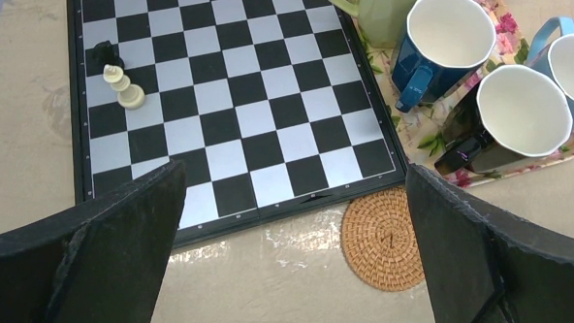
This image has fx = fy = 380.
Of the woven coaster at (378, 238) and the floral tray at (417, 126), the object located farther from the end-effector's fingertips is the floral tray.
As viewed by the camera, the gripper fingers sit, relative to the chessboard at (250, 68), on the right.
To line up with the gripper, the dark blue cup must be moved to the left in this image.
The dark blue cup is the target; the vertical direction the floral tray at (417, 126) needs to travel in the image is up.
